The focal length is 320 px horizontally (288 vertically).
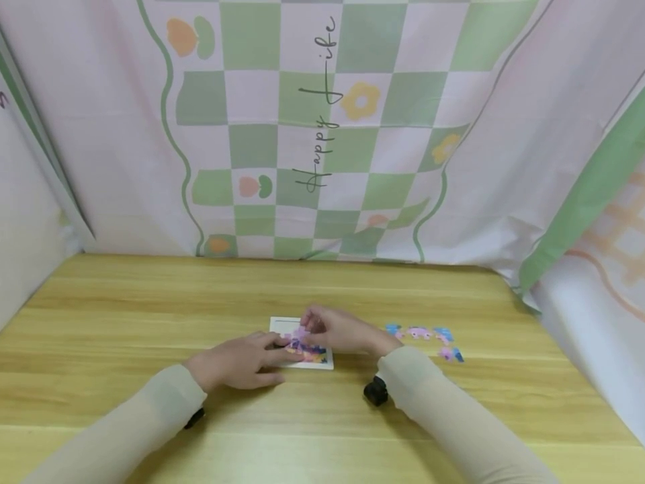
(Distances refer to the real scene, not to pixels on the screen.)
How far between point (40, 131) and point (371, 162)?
1.937 feet

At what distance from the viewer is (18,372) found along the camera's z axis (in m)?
0.442

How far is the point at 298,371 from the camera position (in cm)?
52.5

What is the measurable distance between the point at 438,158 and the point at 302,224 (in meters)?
0.282

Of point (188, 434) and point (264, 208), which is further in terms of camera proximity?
point (264, 208)

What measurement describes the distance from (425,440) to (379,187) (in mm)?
442

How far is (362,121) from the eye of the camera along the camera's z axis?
52.8cm

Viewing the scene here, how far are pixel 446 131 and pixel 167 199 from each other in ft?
1.720

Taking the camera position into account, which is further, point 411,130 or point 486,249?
point 486,249

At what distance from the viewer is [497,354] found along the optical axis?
0.614 meters

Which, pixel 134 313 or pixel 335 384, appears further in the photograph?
pixel 134 313

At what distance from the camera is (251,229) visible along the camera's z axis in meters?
0.679

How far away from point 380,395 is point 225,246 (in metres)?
0.450

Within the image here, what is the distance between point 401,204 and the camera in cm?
66.2

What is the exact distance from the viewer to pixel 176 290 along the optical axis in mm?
634

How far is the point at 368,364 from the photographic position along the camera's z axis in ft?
1.846

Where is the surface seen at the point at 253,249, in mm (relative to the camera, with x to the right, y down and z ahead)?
(-160, 18, 729)

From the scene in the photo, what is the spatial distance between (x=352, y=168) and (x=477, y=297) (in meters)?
0.411

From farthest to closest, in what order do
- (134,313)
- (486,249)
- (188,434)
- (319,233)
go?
(486,249), (319,233), (134,313), (188,434)

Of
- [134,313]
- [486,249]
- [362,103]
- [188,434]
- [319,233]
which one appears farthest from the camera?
[486,249]

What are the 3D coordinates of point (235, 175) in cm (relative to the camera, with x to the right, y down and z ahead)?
(-16.2, -13.9, 58.6)

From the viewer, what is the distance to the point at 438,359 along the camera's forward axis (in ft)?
1.927

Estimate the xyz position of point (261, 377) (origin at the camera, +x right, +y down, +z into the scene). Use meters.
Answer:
(-0.090, 0.222, 0.464)
